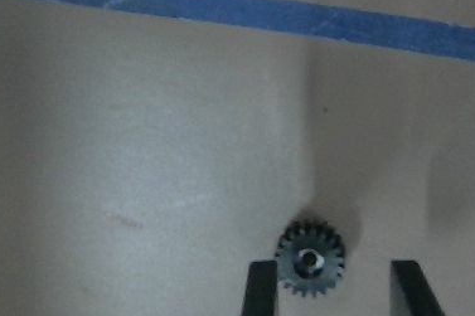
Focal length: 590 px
Is the small dark toothed bearing gear @ (310, 252) positioned less than 6 centimetres from the arm's fingertips? Answer yes or no. yes
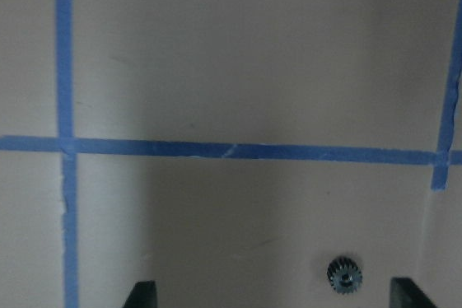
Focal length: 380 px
Is the small dark toothed bearing gear @ (343, 273) positioned less than 20 centimetres from the arm's fingertips? Answer yes or no. yes
